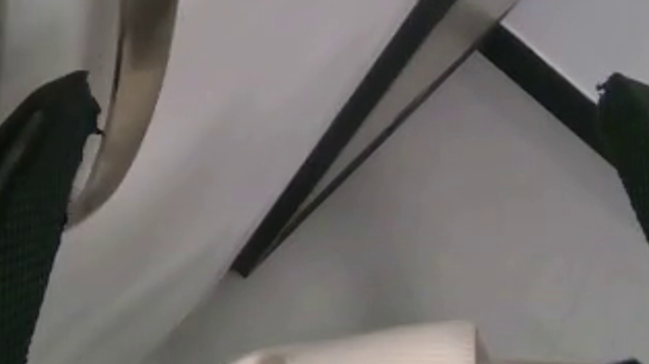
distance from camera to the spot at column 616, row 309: 119.8cm
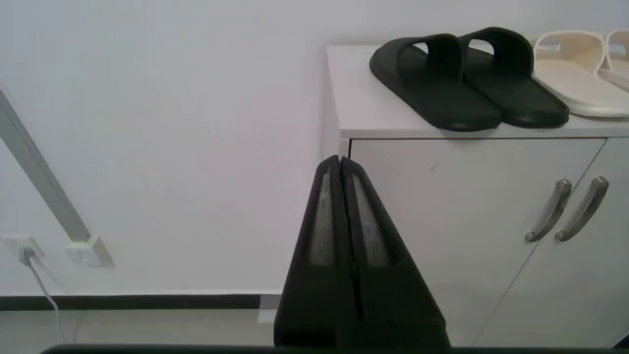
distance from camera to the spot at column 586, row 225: 43.4cm
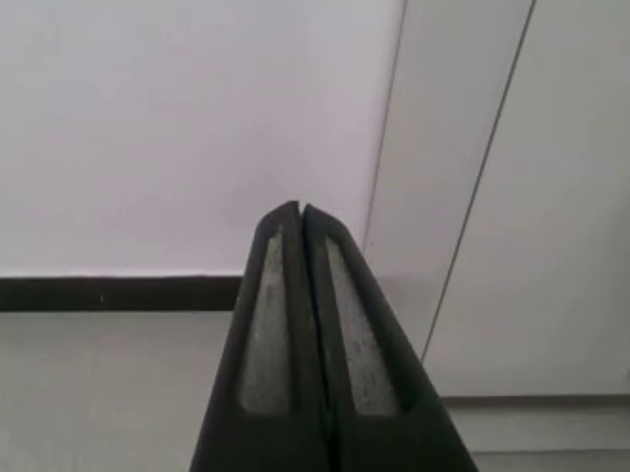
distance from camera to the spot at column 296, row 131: 87.2cm
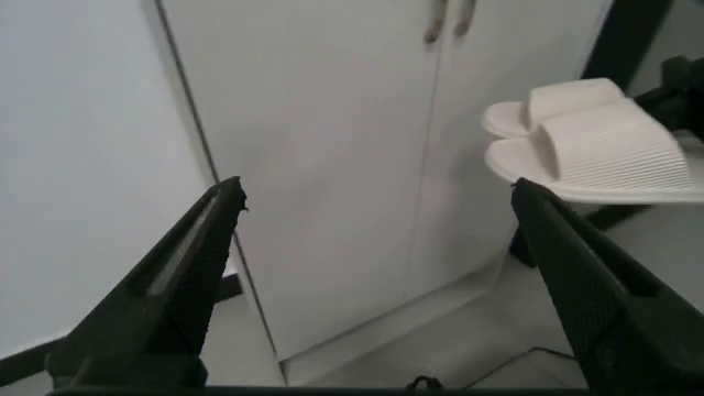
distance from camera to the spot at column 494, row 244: 80.6cm
